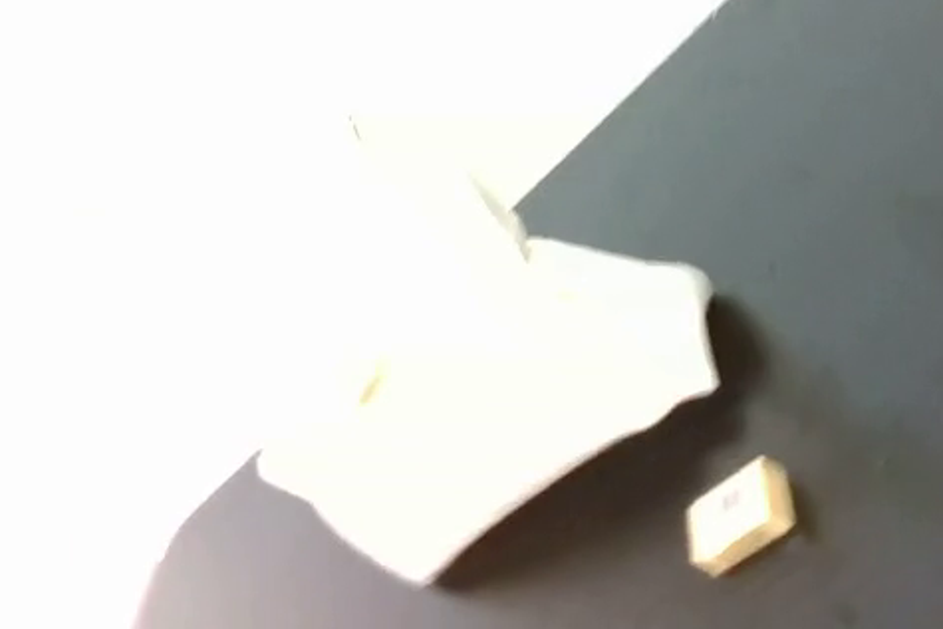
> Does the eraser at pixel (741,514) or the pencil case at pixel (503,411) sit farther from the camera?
The pencil case.
